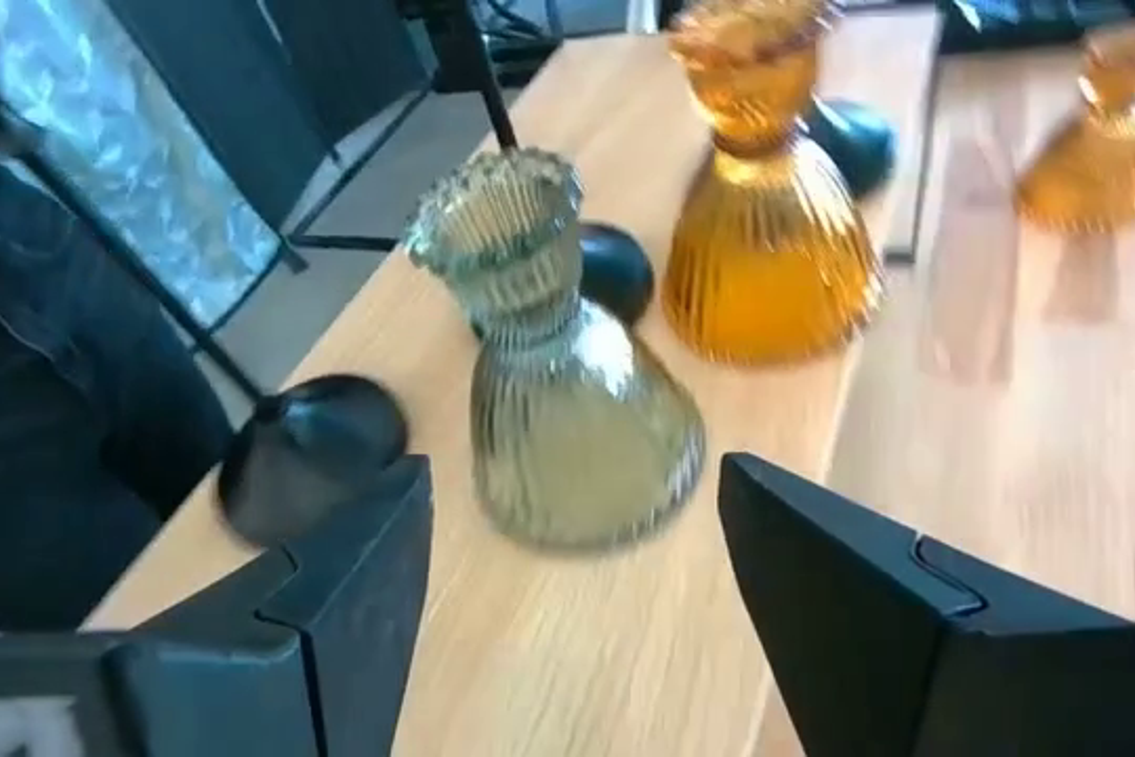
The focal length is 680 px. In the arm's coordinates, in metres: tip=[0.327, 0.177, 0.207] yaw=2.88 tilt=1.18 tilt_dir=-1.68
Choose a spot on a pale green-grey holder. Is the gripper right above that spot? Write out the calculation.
Pale green-grey holder: at (562, 379)
Where the gripper would land: (674, 664)
Offset right in the image ~ -0.011 m
Offset up in the image ~ 0.052 m
Image right, in the arm's axes = (cos(yaw), sin(yaw)) = (cos(2.88), sin(2.88)) = (-0.966, 0.259)
Image up, in the arm's axes = (-sin(yaw), cos(yaw)) = (-0.259, -0.966)
Move = offset right * image right + offset up * image up = -0.011 * (-0.966, 0.259) + 0.052 * (-0.259, -0.966) = (-0.003, -0.053) m
Target = tip + move = (0.327, 0.177) + (-0.003, -0.053) = (0.324, 0.124) m
Length of the move = sqrt((-0.003)**2 + (-0.053)**2) = 0.053 m
Lined up (within 0.02 m)? 0.053 >= 0.02, so no
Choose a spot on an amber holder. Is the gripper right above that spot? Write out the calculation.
Amber holder: at (766, 200)
Where the gripper would land: (674, 664)
Offset right in the image ~ 0.049 m
Offset up in the image ~ 0.101 m
Image right, in the arm's axes = (cos(yaw), sin(yaw)) = (cos(2.88), sin(2.88)) = (-0.966, 0.259)
Image up, in the arm's axes = (-sin(yaw), cos(yaw)) = (-0.259, -0.966)
Move = offset right * image right + offset up * image up = 0.049 * (-0.966, 0.259) + 0.101 * (-0.259, -0.966) = (-0.073, -0.085) m
Target = tip + move = (0.327, 0.177) + (-0.073, -0.085) = (0.254, 0.092) m
Length of the move = sqrt((-0.073)**2 + (-0.085)**2) = 0.112 m
Lined up (within 0.02 m)? 0.112 >= 0.02, so no
